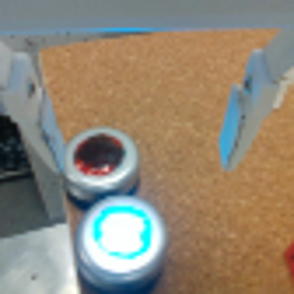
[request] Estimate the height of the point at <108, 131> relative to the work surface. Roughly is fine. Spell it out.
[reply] Thirty-eight millimetres
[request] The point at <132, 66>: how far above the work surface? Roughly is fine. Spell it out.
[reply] Zero millimetres
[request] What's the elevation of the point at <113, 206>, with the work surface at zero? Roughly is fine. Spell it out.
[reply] Forty-one millimetres
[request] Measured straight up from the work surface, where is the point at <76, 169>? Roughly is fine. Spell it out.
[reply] Thirty-eight millimetres
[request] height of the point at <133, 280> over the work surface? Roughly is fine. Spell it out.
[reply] Thirty-one millimetres
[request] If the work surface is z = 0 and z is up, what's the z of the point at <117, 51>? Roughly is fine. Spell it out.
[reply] Zero millimetres
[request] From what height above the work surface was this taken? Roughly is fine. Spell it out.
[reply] Two hundred eighty-four millimetres
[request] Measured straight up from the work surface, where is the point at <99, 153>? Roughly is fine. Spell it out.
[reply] Forty millimetres
